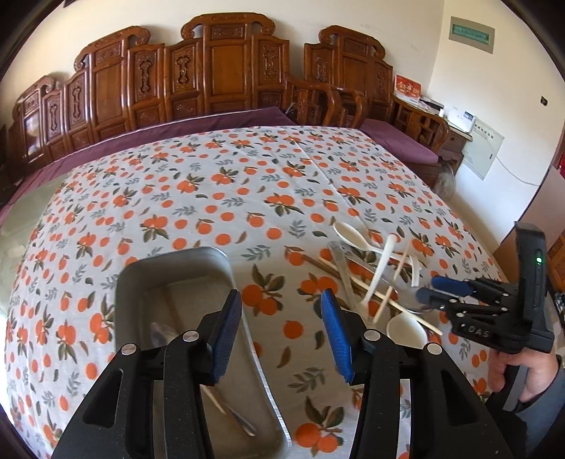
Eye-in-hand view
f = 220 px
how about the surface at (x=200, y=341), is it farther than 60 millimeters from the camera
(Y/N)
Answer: Y
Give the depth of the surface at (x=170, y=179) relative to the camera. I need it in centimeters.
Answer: 37.0 centimeters
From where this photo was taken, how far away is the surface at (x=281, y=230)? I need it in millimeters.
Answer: 305 millimeters
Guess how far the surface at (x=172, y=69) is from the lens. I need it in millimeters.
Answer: 775 millimeters
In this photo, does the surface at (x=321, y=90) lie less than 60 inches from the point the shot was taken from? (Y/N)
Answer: Y
